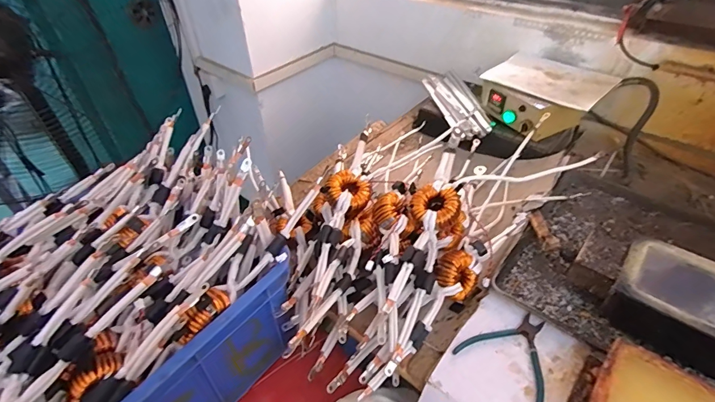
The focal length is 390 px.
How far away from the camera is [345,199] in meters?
0.668

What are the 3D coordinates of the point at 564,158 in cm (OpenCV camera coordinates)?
(42.6, -8.8, 81.1)

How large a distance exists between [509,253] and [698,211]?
440 mm

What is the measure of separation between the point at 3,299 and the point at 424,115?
914mm

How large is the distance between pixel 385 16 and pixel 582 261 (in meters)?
1.030

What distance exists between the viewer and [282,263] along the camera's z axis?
1.841ft

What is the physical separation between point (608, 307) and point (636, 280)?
0.059 m

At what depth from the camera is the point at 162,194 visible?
67.4 centimetres

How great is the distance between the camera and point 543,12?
40.41 inches

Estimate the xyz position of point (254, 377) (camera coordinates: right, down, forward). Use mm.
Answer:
(-167, 286, 629)

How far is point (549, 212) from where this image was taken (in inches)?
31.39

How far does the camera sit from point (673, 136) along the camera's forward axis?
0.924m

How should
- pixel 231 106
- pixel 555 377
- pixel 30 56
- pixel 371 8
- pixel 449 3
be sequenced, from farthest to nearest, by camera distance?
pixel 231 106 > pixel 371 8 > pixel 449 3 > pixel 30 56 > pixel 555 377

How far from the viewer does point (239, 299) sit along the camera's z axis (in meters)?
0.522

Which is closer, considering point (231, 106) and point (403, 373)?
point (403, 373)

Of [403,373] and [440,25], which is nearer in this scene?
[403,373]

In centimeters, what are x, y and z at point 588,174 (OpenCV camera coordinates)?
(51.3, -5.8, 87.4)

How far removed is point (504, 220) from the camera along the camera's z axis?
78.2 cm

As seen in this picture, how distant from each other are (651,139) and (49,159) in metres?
2.769

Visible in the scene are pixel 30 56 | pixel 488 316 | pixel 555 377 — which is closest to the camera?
pixel 555 377

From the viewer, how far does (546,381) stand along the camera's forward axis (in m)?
0.549

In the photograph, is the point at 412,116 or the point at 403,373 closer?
the point at 403,373

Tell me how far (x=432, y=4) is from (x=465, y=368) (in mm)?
1061
